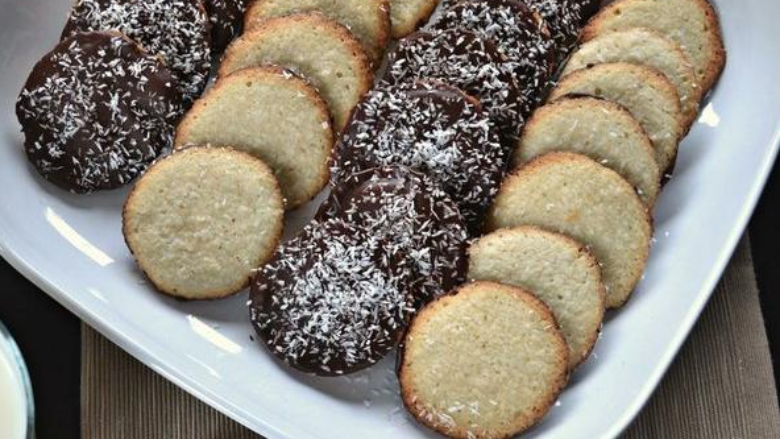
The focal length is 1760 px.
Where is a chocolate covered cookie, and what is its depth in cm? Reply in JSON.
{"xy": [426, 141], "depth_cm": 56.6}
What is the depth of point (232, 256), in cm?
56.0
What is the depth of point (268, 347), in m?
0.556
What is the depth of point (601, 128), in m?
0.566
